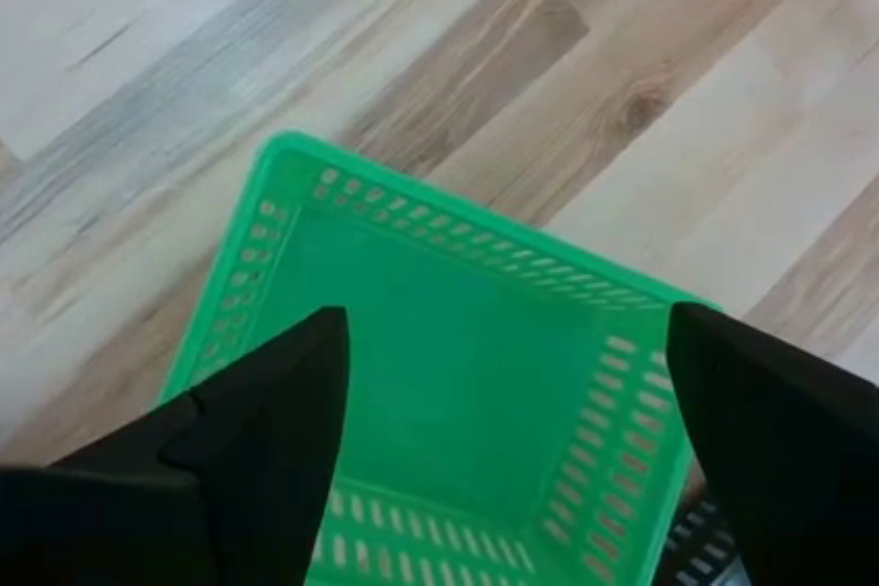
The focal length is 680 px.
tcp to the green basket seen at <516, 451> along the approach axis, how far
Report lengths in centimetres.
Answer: around 11.2 cm
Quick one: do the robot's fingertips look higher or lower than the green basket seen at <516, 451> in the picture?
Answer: higher
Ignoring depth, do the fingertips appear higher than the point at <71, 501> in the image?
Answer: yes
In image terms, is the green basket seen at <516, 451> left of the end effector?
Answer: no
